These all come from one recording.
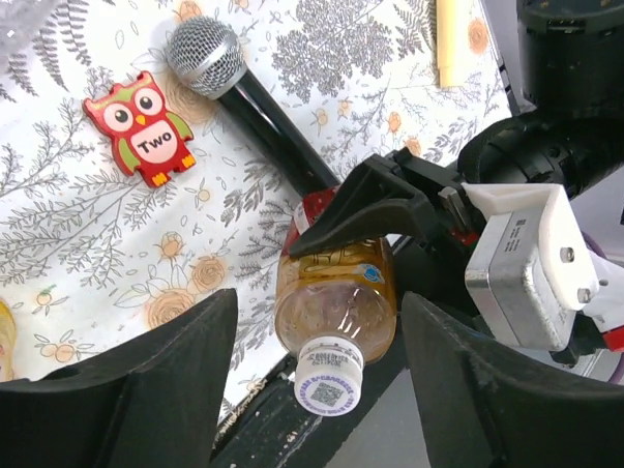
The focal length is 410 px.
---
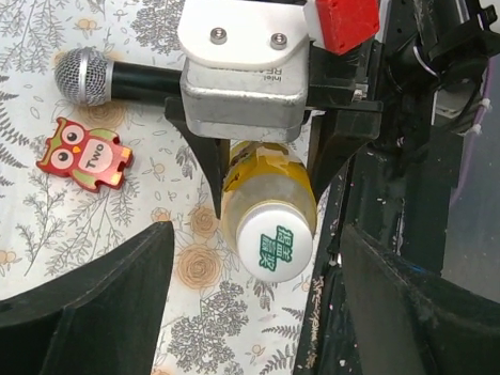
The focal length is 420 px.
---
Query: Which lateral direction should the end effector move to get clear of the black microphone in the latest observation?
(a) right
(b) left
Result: (a) right
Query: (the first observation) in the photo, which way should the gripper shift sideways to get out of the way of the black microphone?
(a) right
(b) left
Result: (a) right
